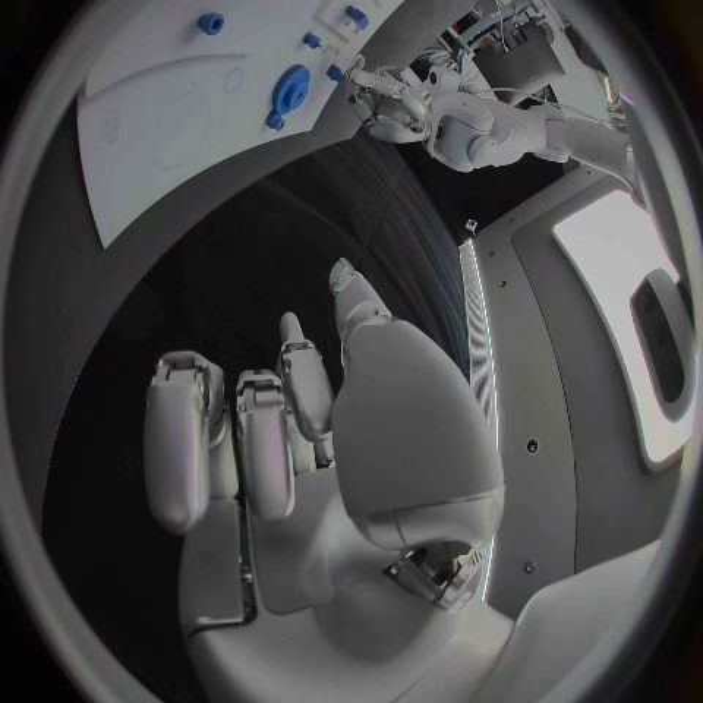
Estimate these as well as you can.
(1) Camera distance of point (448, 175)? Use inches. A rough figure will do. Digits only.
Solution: 83
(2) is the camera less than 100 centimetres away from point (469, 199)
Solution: No.
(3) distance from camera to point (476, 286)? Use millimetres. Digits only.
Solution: 1967
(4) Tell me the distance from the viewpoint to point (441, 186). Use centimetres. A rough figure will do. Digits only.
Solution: 225
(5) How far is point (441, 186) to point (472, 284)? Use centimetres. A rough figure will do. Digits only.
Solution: 126
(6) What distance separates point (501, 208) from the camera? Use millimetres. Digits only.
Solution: 2076
